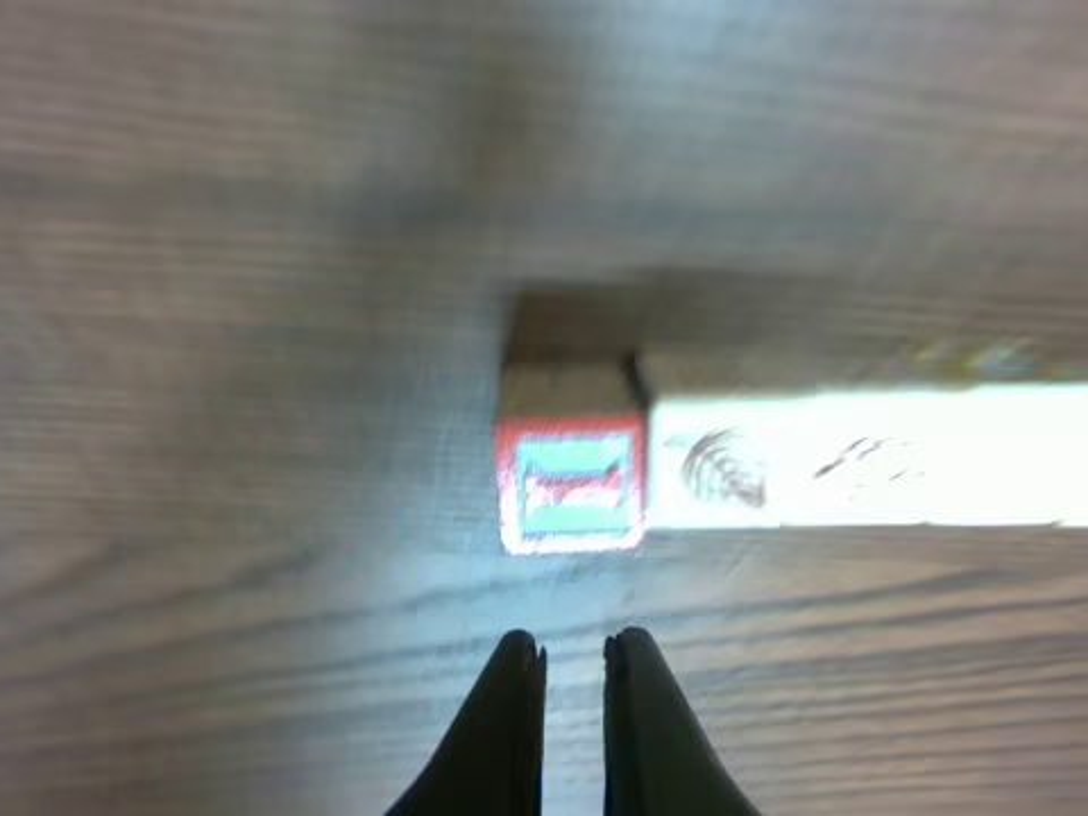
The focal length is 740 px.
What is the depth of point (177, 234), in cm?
15.6
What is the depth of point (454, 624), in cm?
19.7
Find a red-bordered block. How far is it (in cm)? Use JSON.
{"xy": [570, 461], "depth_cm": 14.5}
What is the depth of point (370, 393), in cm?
17.1
